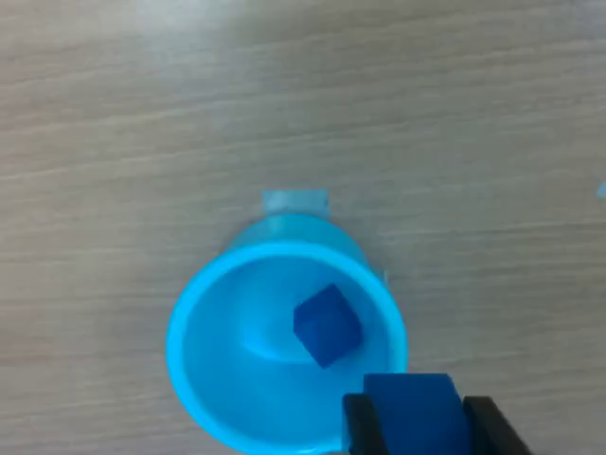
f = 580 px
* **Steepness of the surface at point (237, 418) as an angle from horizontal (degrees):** 90
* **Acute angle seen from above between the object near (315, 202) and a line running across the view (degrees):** 0
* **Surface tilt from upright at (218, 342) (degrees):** 7
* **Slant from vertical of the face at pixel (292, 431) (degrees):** 1
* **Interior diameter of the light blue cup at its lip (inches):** 3
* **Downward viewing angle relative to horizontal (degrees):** 73
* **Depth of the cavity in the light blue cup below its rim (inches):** 3
